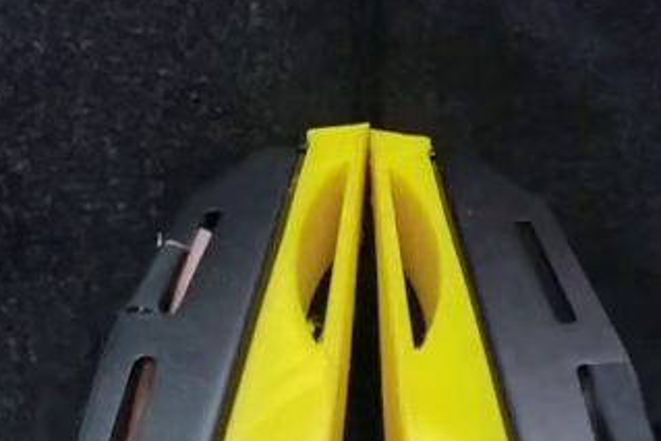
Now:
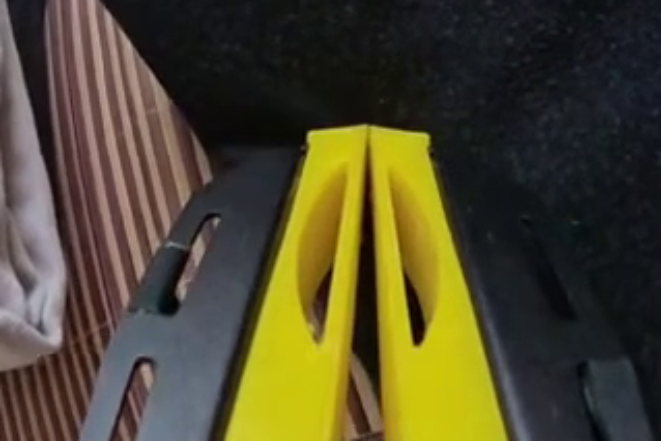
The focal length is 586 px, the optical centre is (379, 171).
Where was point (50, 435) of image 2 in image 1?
out of view
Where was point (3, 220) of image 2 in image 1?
out of view
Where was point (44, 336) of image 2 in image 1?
out of view
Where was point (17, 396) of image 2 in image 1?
out of view
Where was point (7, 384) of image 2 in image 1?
out of view
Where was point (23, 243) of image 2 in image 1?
out of view
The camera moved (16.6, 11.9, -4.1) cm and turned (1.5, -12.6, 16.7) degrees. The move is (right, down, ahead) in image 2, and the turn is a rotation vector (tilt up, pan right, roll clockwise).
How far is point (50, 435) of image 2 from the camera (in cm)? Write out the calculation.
In image 1: out of view, so can't triangulate
Depth ≈ 25.5 cm
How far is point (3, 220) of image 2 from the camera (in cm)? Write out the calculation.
In image 1: out of view, so can't triangulate
Depth ≈ 19.0 cm
